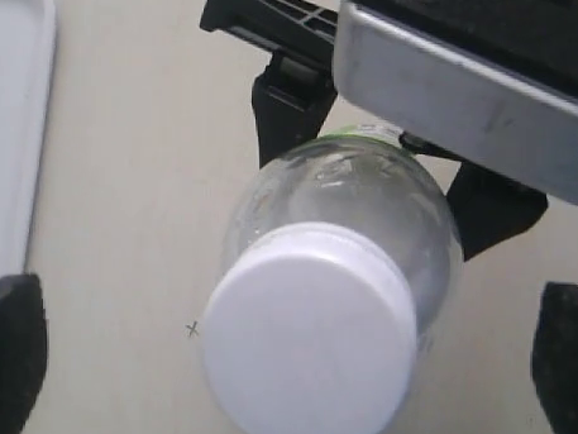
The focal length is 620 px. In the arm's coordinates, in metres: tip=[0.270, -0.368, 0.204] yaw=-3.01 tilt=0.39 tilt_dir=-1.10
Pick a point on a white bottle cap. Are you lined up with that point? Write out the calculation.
White bottle cap: at (309, 343)
Spot straight below the gripper: (299, 325)
Gap right in the picture ≈ 0.003 m
Gap up in the picture ≈ 0.001 m
Picture right, in the arm's axes = (cos(yaw), sin(yaw)) = (cos(-3.01), sin(-3.01)) = (-0.991, -0.131)
Picture up, in the arm's axes = (-sin(yaw), cos(yaw)) = (0.131, -0.991)
Move = gap right × picture right + gap up × picture up = 0.003 × (-0.991, -0.131) + 0.001 × (0.131, -0.991) = (-0.003, -0.001) m
Goal = tip + move = (0.270, -0.368) + (-0.003, -0.001) = (0.267, -0.369) m
Distance to move = √((-0.003)² + (-0.001)²) = 0.003 m
Lined up (within 0.02 m)? 0.003 < 0.02, so yes
